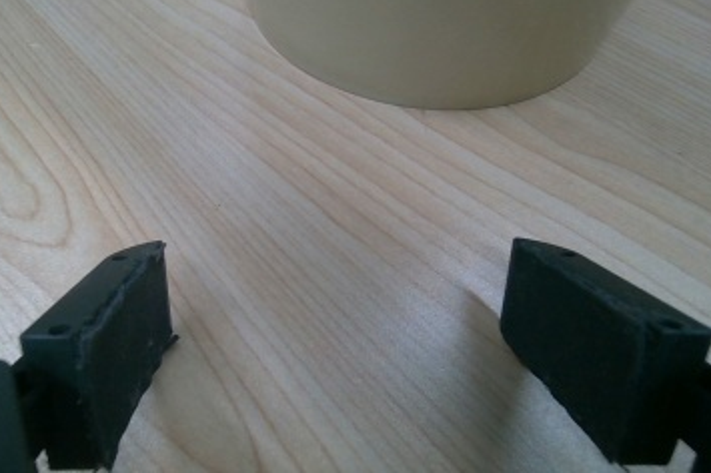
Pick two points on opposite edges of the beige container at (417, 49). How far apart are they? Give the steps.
Actual size ≈ 10.0 cm
Edge pixels: (277, 50), (595, 50)
Apparent size = 595 - 277 = 318 px
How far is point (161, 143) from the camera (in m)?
0.129
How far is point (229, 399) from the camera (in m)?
0.094
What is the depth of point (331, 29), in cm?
12.4
